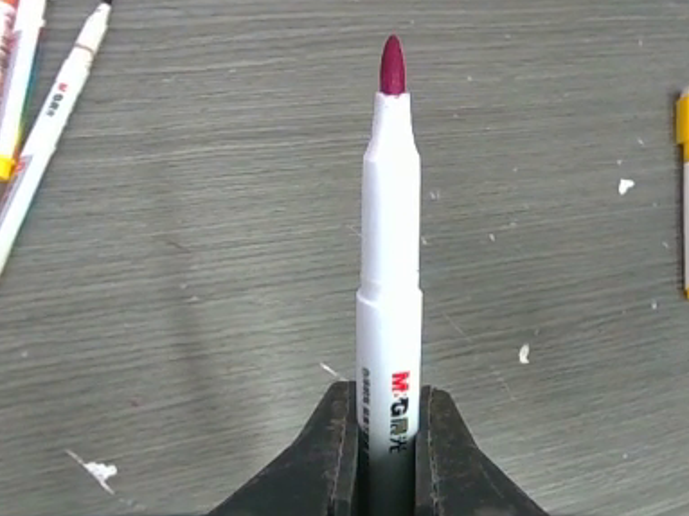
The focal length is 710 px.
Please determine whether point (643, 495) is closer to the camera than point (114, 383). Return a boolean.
False
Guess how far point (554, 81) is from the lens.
About 358 mm
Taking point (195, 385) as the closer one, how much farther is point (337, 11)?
About 49 mm
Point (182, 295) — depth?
About 292 mm
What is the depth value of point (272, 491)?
About 89 mm
